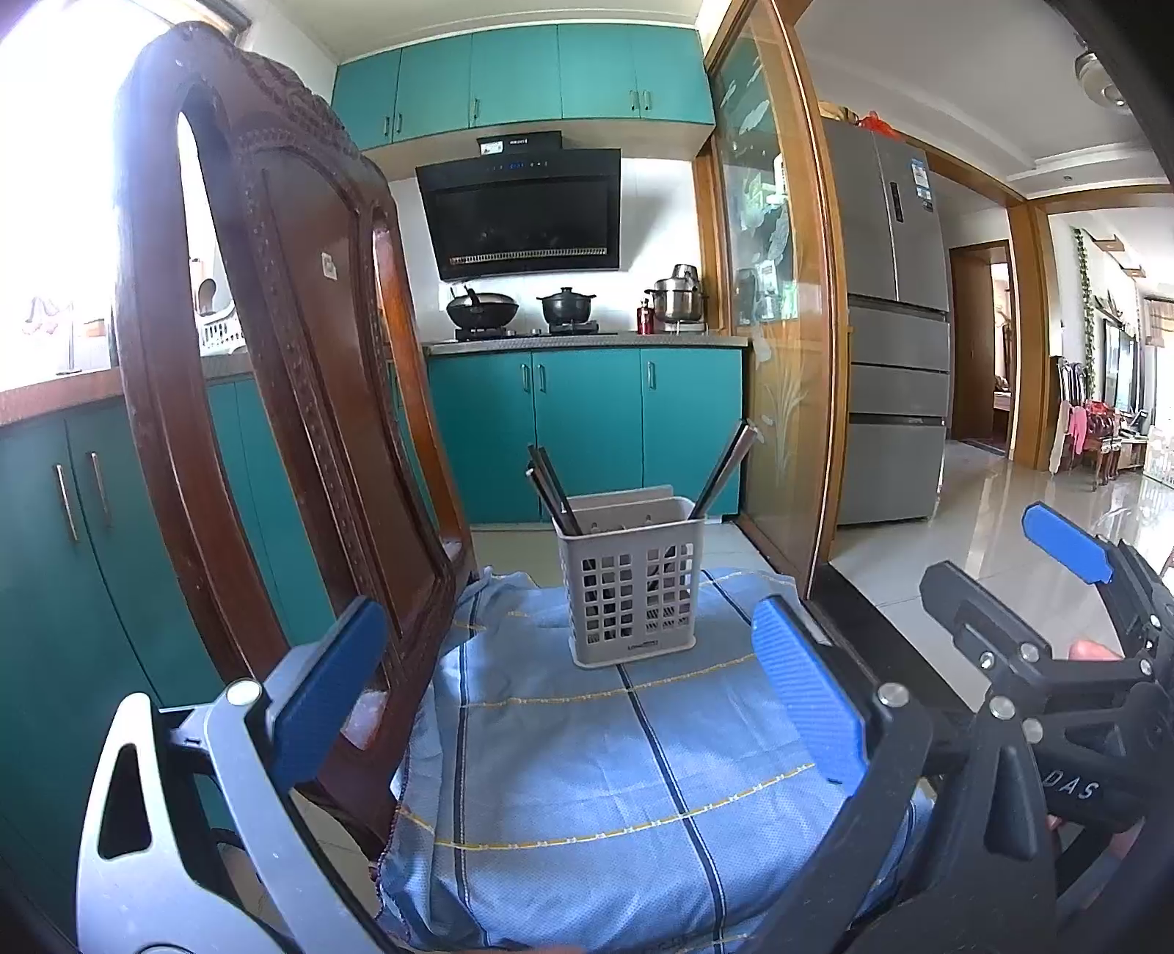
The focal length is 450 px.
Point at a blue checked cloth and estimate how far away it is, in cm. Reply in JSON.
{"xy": [633, 806], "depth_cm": 27.0}
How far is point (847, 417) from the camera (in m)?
1.34
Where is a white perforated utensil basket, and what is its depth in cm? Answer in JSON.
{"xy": [633, 568], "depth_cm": 42.1}
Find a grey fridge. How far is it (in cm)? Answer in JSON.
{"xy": [899, 293], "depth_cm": 142.4}
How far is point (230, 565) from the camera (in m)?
0.17
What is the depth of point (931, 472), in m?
1.60
